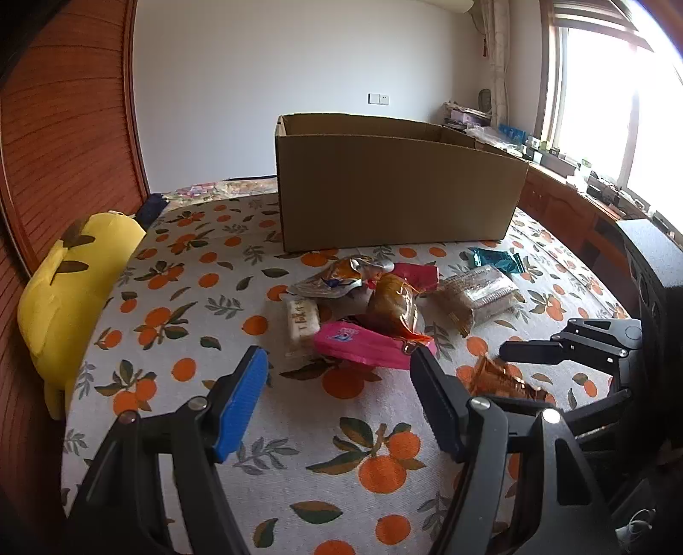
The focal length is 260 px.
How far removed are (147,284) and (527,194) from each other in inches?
69.40

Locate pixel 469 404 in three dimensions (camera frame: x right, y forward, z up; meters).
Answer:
(0.042, 0.071, -0.039)

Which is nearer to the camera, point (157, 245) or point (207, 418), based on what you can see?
point (207, 418)

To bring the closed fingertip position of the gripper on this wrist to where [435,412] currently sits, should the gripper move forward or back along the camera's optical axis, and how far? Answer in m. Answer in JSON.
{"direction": "back", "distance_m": 0.049}

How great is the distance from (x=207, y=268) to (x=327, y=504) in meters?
0.24

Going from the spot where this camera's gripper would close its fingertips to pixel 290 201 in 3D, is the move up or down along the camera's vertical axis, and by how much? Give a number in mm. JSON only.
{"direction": "up", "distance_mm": 110}

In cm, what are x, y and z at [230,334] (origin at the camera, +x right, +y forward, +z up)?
(-8.4, 18.8, -4.0)

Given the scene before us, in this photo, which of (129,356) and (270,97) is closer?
(129,356)

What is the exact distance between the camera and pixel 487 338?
194mm

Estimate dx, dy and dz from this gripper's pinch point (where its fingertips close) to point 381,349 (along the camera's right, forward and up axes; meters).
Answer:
(0.025, 0.019, -0.004)

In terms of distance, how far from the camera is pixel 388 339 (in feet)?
0.51

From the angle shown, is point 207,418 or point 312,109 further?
point 312,109

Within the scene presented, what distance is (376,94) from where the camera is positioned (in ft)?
5.40

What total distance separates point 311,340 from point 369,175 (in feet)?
0.51

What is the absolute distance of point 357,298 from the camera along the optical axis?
0.23 metres

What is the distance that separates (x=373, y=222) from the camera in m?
0.27

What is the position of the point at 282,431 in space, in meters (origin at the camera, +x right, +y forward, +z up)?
(-0.034, 0.135, -0.088)

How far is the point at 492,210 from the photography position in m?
0.28

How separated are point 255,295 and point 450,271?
19.8cm

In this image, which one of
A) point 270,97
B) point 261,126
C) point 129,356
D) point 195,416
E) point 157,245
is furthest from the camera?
point 261,126

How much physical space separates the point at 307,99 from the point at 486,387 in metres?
2.05

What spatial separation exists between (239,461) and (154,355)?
11.0cm

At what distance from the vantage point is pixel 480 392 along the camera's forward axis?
14.9 cm

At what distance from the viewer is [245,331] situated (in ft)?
0.63

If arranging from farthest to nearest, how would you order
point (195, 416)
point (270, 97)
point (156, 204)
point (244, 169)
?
point (244, 169)
point (270, 97)
point (156, 204)
point (195, 416)

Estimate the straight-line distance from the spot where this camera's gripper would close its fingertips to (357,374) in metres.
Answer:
0.05

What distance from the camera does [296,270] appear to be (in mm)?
252
